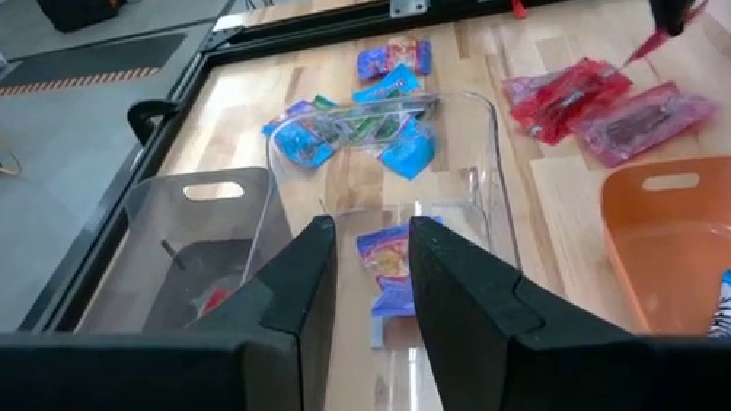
Which of the gripper's sides, right or left, faces the red candy packet at <625, 128> from the wrist camera's view?
right
With pixel columns counted from the left edge, is the centre column minus the orange tray at <696, 213>'s column positive or negative?
negative
